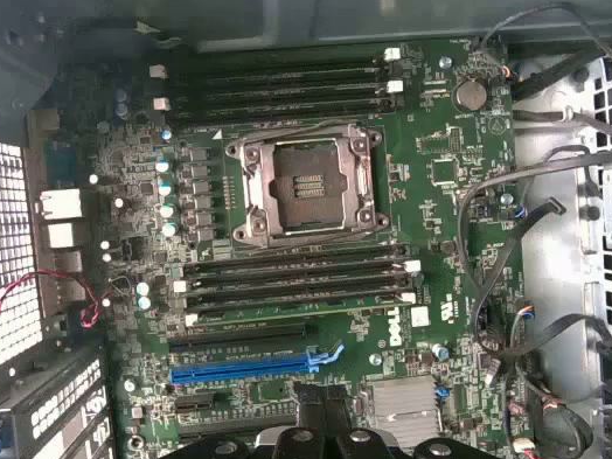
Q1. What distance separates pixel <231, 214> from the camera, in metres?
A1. 0.305 metres

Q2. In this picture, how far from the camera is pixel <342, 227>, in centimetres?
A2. 30.8 centimetres

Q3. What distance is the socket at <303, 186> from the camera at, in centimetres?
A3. 30.5 centimetres

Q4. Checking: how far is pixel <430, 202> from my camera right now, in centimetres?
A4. 31.3 centimetres

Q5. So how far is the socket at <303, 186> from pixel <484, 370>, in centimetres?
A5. 17.8 centimetres

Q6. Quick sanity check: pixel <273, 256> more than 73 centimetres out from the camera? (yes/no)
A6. No

